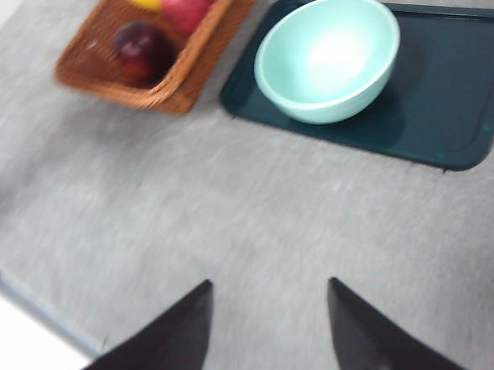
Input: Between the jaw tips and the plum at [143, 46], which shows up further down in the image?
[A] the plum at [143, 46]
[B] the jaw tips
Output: B
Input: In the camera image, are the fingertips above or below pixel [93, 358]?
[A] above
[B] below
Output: A
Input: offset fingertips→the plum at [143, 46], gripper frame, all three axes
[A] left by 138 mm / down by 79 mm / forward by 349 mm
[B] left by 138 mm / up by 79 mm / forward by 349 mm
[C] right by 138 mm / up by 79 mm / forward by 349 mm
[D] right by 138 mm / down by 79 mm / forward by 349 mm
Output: B
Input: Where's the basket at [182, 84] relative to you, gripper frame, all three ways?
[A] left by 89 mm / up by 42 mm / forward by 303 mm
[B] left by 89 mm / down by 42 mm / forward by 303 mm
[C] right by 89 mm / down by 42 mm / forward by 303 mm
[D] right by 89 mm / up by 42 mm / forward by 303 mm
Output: A
